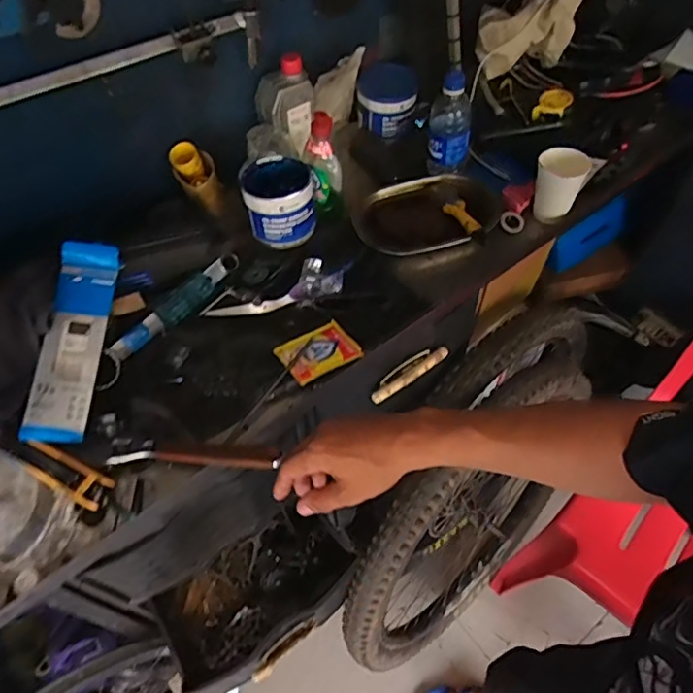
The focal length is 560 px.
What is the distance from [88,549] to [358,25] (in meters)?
0.808

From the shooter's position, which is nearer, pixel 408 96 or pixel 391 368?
pixel 391 368

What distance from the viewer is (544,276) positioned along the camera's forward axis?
118.3 cm

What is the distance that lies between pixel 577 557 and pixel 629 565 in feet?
0.260

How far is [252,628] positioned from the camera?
799 millimetres

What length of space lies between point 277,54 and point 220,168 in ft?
0.602

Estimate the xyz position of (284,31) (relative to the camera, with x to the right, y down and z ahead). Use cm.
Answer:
(-8.8, -44.8, 79.0)

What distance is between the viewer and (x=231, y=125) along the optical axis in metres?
0.840

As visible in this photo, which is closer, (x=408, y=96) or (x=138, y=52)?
(x=138, y=52)

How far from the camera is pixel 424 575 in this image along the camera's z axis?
1.197 m

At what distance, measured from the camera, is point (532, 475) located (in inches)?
18.45

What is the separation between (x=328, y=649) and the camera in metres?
1.212

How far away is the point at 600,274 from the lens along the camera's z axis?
46.81 inches

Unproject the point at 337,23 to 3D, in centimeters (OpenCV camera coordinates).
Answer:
(-1.4, -48.0, 82.6)

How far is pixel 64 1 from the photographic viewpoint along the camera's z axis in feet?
1.973

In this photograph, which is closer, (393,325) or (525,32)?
(393,325)

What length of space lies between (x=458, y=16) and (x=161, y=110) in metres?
0.467

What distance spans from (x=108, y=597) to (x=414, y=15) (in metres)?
0.964

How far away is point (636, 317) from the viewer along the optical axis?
4.443ft

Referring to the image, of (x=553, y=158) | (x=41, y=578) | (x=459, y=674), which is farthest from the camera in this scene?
(x=459, y=674)

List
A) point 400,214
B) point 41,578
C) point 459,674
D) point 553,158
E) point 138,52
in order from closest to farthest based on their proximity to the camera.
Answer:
point 41,578
point 138,52
point 553,158
point 400,214
point 459,674

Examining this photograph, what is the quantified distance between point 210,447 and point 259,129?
49.5 cm

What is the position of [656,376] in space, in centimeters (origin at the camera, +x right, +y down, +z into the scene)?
(75.9, 7.2, 135.9)
